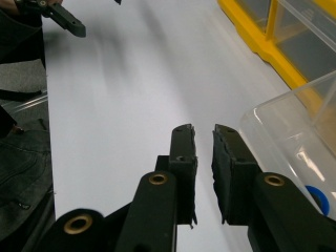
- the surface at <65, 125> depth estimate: 32.1 cm
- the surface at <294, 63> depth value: 24.8 cm
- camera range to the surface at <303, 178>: 21.6 cm
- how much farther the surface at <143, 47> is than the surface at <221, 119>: 9.4 cm
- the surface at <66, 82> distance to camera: 36.4 cm
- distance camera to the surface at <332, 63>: 19.5 cm
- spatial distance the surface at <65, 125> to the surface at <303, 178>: 29.9 cm
